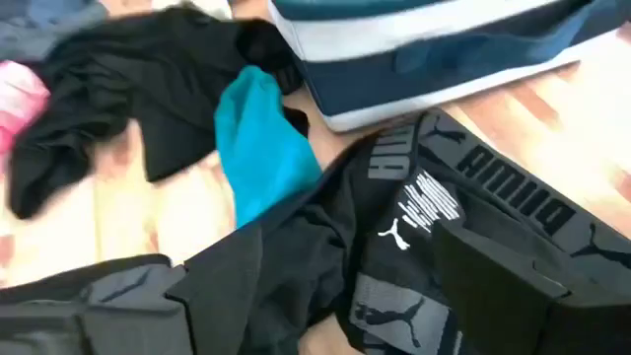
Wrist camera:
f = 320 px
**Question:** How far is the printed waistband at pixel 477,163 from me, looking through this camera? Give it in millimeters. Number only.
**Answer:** 227

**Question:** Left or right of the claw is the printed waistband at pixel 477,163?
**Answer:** right

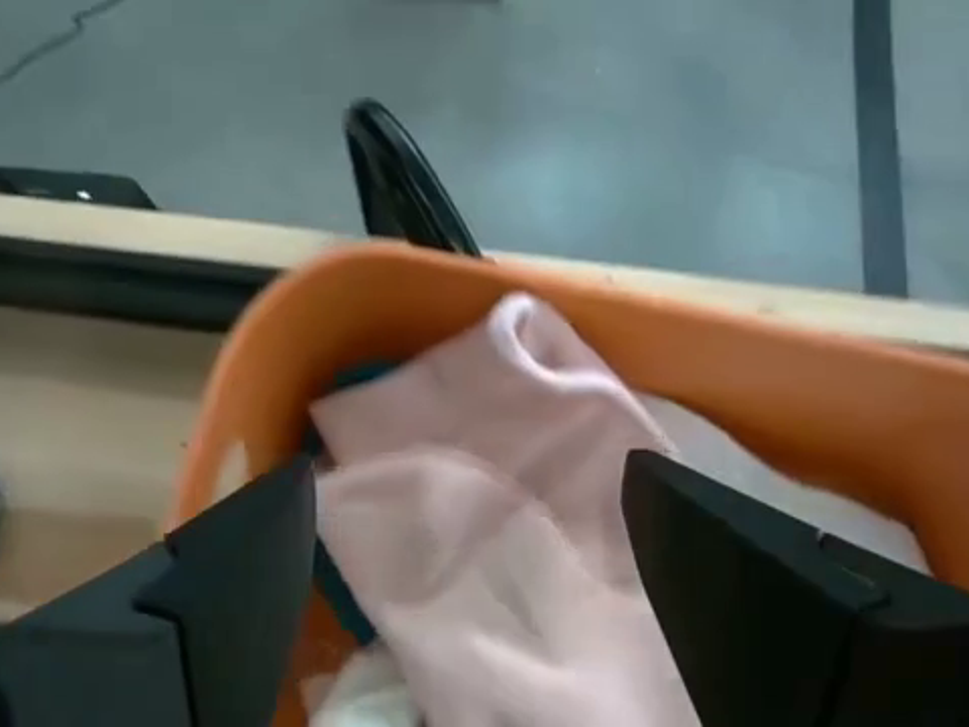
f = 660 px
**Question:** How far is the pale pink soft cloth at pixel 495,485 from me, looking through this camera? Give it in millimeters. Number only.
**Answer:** 145

